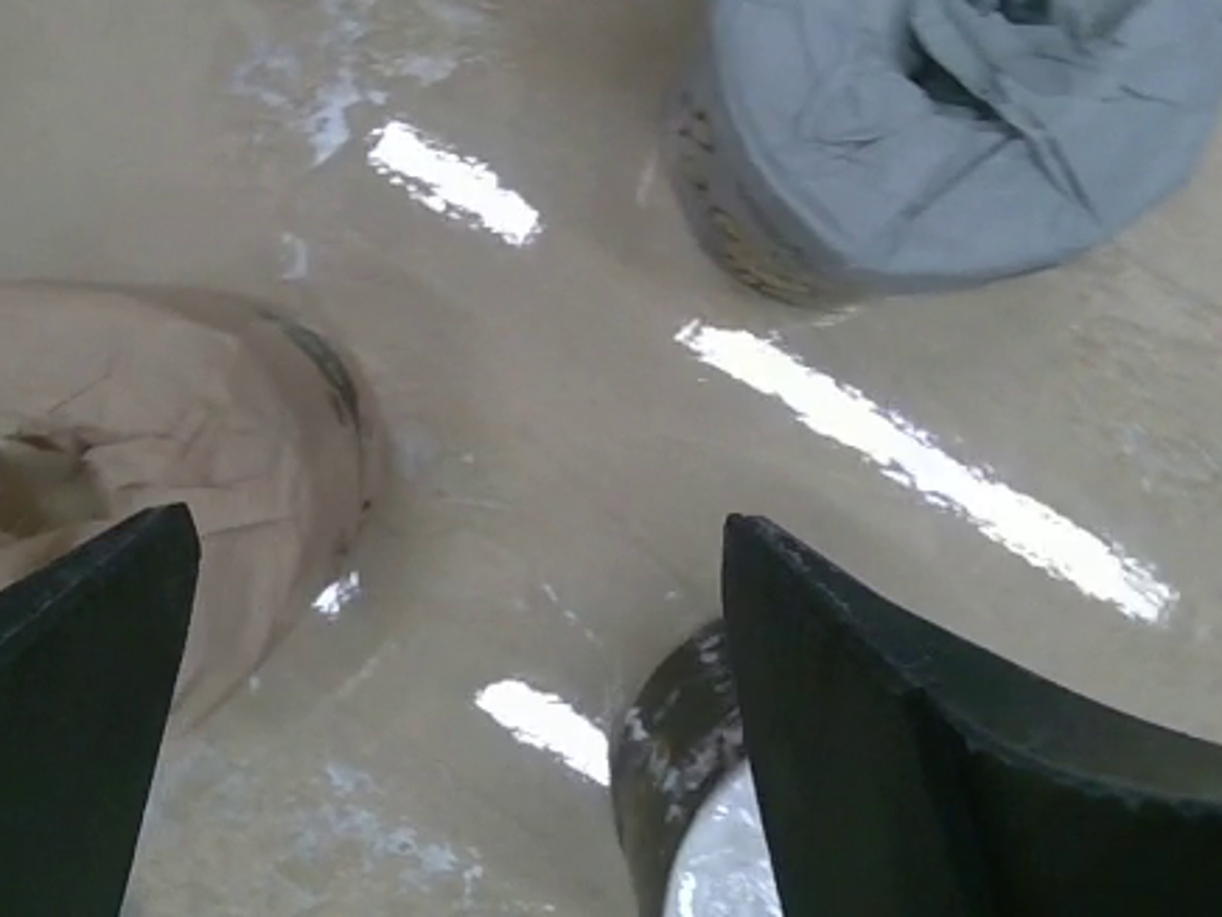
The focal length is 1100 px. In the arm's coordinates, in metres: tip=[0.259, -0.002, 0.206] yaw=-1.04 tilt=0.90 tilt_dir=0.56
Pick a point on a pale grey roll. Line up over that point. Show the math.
Pale grey roll: pixel (979, 32)
Going straight down, the gripper lands at: (503, 481)
Error right in the image ≈ 0.103 m
Error up in the image ≈ 0.099 m
Image right, in the arm's axes = (cos(yaw), sin(yaw)) = (cos(-1.04), sin(-1.04)) = (0.506, -0.862)
Image up, in the arm's axes = (-sin(yaw), cos(yaw)) = (0.862, 0.506)
Move = error right × image right + error up × image up = 0.103 × (0.506, -0.862) + 0.099 × (0.862, 0.506) = (0.137, -0.039) m
Goal = tip + move = (0.259, -0.002) + (0.137, -0.039) = (0.396, -0.041) m
Distance to move = √(0.137² + (-0.039)²) = 0.142 m
Lined up before moving (within 0.02 m)? 0.142 ≥ 0.02, so no
